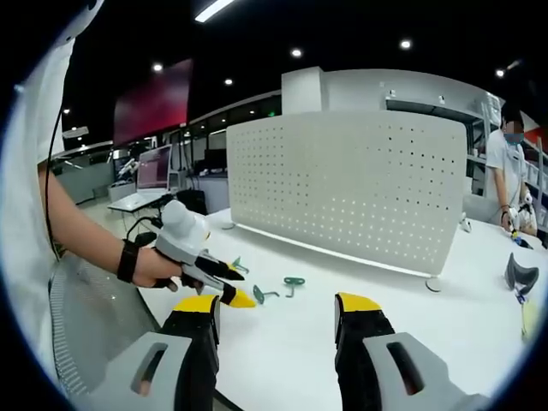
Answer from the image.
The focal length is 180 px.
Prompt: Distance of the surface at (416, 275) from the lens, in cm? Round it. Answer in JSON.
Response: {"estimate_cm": 33}

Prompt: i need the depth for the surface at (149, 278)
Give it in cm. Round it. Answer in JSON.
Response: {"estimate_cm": 20}

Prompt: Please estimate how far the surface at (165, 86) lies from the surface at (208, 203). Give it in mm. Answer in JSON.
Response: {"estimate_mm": 2156}

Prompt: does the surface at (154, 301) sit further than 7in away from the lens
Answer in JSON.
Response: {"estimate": true}

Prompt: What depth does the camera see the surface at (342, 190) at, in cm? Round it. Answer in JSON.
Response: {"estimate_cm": 41}

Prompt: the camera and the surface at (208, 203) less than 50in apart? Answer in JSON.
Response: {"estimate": false}

